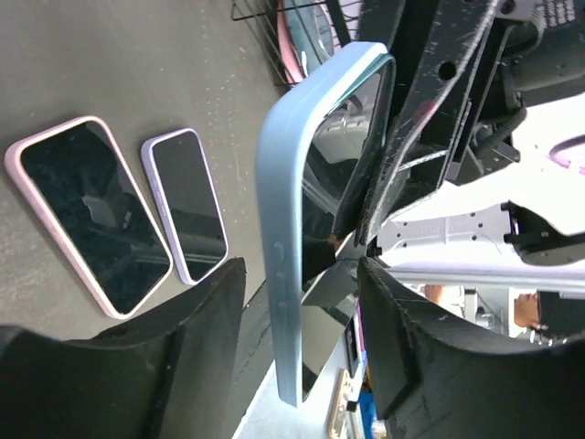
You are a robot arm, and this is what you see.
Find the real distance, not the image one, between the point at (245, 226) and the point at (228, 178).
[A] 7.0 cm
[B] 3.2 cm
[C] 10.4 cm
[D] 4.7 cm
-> A
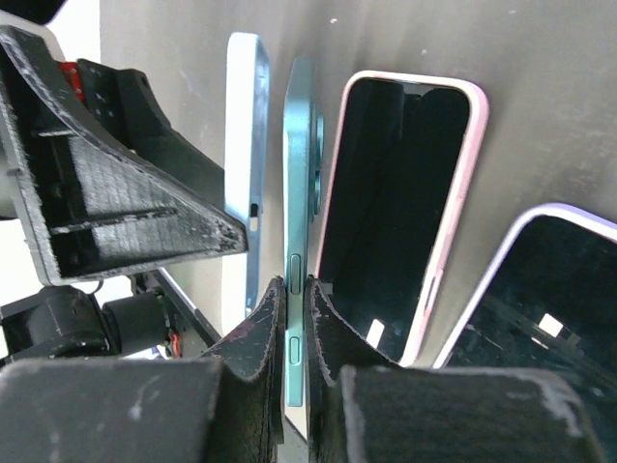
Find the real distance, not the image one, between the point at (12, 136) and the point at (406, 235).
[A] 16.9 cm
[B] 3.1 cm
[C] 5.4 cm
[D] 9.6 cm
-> A
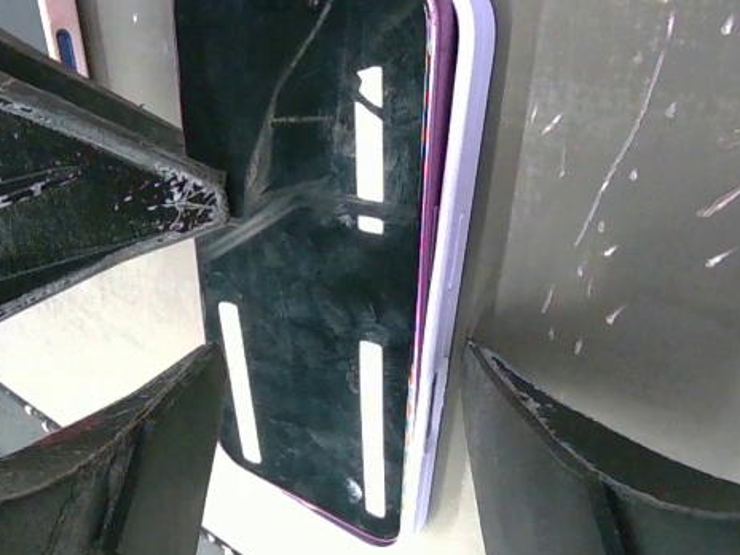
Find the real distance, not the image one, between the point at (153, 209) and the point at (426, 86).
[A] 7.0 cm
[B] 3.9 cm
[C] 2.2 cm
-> A
